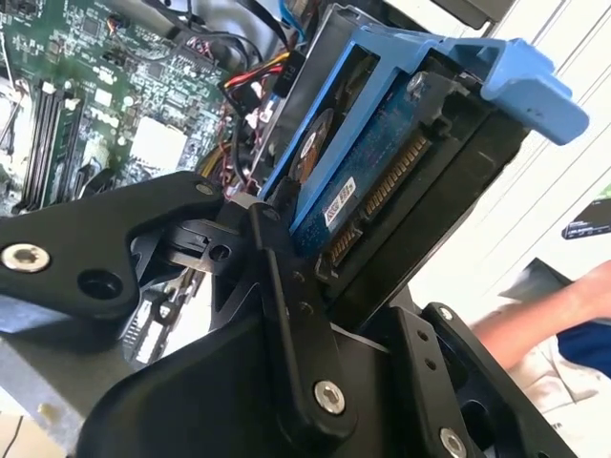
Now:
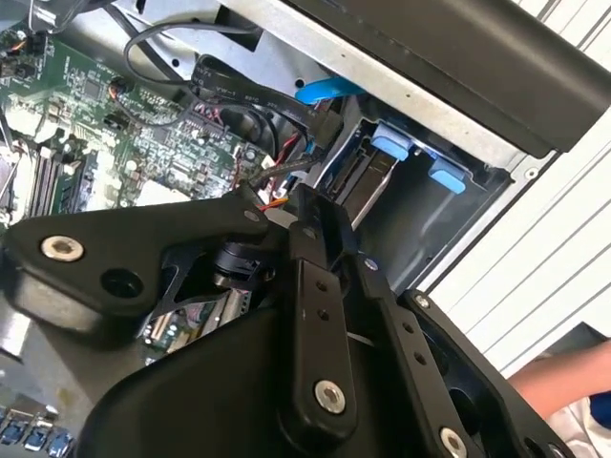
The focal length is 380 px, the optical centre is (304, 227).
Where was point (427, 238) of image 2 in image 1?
hidden
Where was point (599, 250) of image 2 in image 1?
[554, 178]
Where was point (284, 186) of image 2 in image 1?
[269, 108]
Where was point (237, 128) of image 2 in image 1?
[225, 63]
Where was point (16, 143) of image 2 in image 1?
[18, 82]
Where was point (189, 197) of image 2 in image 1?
[182, 133]
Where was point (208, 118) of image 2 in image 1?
[199, 53]
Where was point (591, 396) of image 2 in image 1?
[558, 334]
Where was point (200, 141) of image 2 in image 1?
[192, 75]
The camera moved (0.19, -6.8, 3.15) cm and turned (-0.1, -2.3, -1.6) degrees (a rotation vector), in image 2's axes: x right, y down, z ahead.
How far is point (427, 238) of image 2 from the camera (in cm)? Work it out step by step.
In image 1: hidden, so can't triangulate
Estimated depth ≈ 20.8 cm
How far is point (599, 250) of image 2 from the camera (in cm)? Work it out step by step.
In image 1: (554, 178)
Lens distortion: small
Without the rotation = (554, 178) rotated by (0.1, 2.3, 1.6) degrees = (578, 183)
Parallax in y = 183 - 250 = -67 px
Pixels from centre = 183 - 227 = -44 px
Depth = (focal length × move down - pixels from centre × move ahead) / parallax = (380 × (-6.8) - (-44) × 3.15) / (-67) = (-2584 - (-138.6)) / (-67) = -2445.4 / (-67) = 36.5 cm
